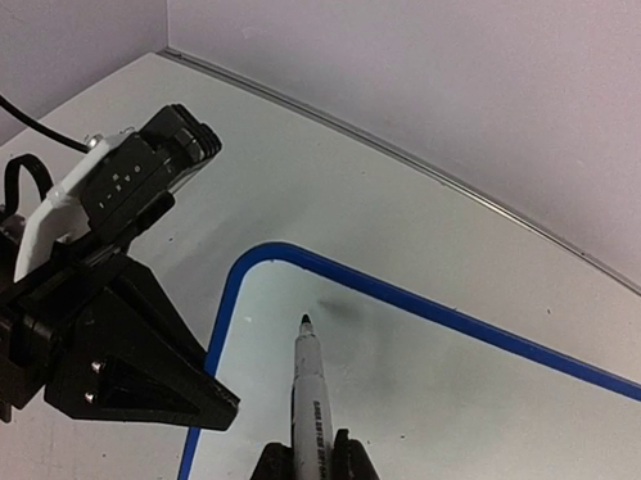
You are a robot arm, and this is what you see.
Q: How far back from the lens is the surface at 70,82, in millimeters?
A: 532 mm
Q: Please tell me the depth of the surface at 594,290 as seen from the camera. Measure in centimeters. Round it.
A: 45 cm
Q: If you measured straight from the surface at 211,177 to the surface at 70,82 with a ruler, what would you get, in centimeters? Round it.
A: 29 cm
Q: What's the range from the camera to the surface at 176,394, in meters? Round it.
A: 0.18 m
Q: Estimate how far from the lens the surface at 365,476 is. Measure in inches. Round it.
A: 3 in
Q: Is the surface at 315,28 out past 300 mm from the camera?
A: yes
